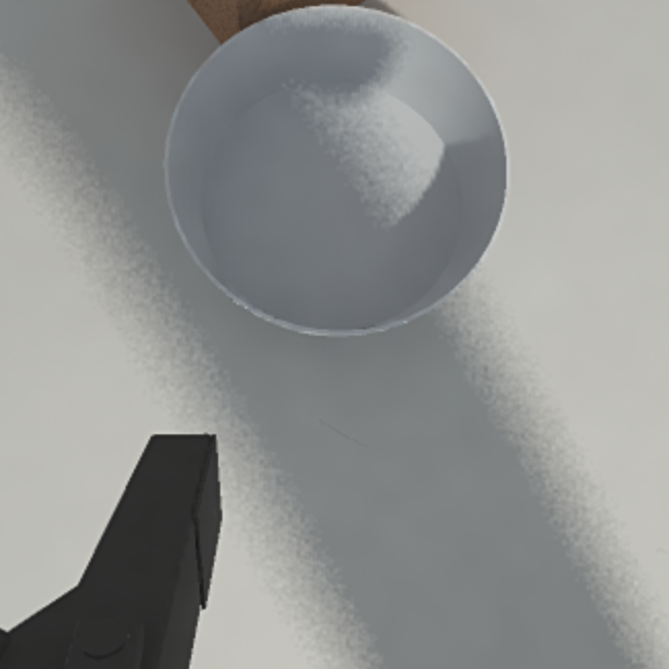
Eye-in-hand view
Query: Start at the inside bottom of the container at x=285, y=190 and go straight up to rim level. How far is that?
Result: 5.0 cm.
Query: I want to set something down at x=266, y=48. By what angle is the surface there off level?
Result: 84°.
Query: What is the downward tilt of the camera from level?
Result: 83°.
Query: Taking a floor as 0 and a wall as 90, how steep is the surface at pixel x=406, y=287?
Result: 0°.
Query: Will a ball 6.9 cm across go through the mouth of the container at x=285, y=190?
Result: Yes.
